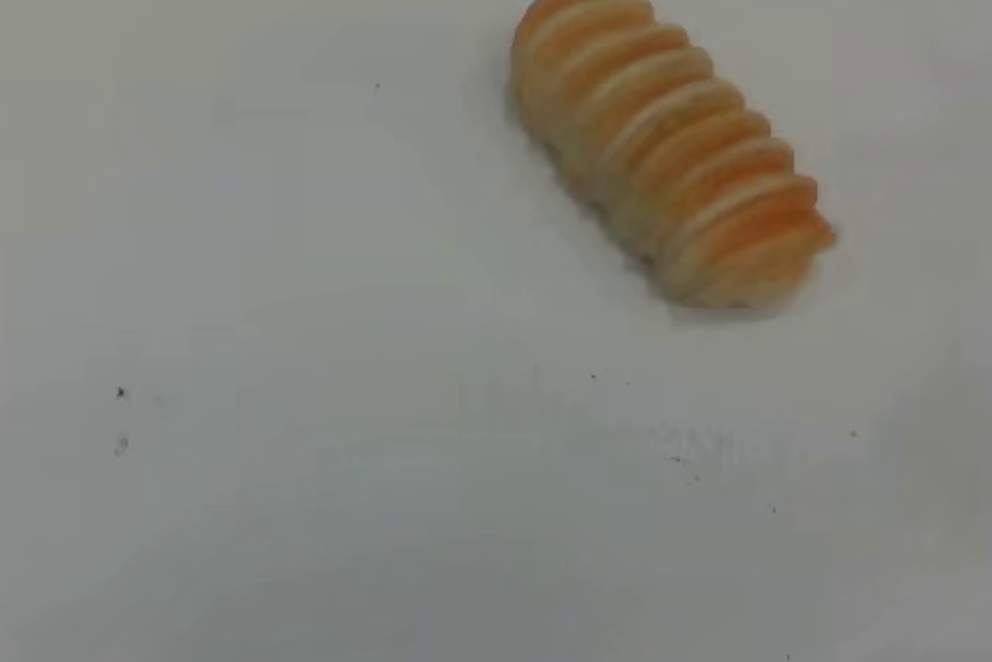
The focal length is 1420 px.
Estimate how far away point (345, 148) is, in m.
0.54
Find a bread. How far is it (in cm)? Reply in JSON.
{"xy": [688, 173], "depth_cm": 47.7}
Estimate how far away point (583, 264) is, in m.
0.51
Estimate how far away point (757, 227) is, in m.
0.47
